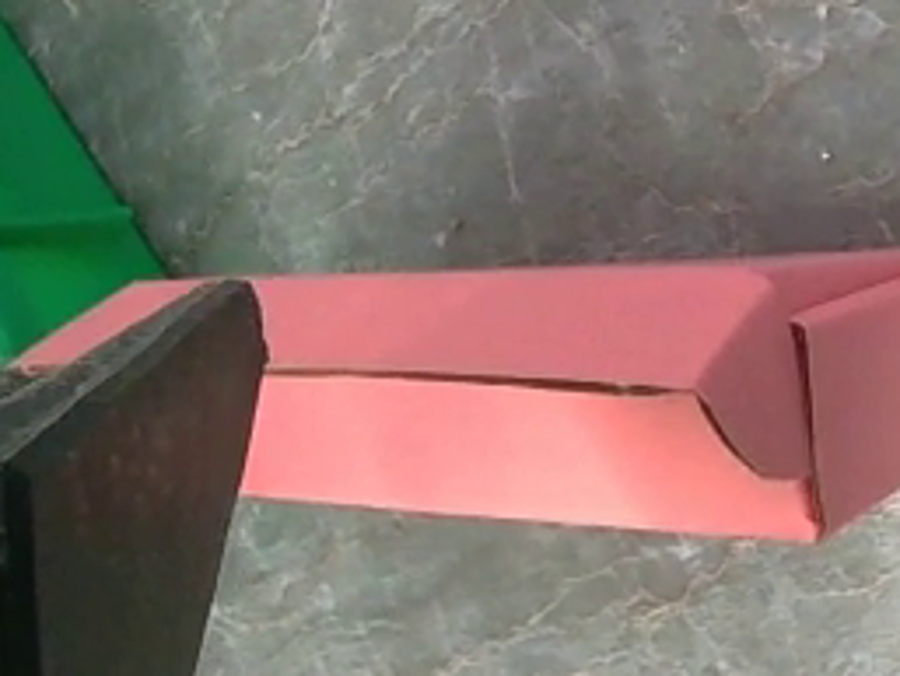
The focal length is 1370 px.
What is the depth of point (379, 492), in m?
0.192
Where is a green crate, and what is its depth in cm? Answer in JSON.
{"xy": [1, 197], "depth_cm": 31.4}
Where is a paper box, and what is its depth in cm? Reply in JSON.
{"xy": [716, 397], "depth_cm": 15.1}
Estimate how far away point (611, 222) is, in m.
0.267
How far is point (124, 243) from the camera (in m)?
0.334
